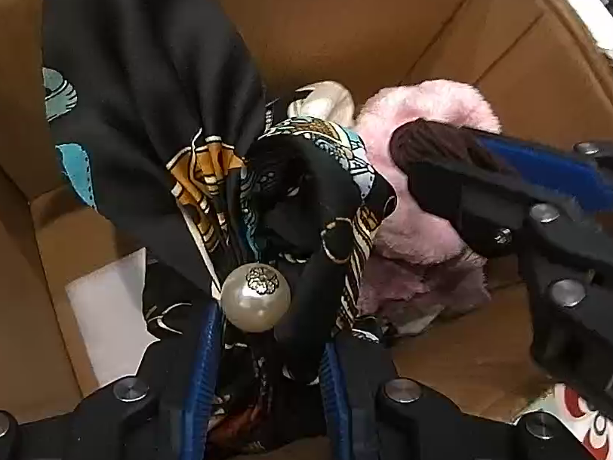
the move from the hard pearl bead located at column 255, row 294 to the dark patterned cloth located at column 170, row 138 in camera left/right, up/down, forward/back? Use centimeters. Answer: left by 2.0; up by 3.4; forward by 0.8
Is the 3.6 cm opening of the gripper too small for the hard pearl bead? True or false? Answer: false
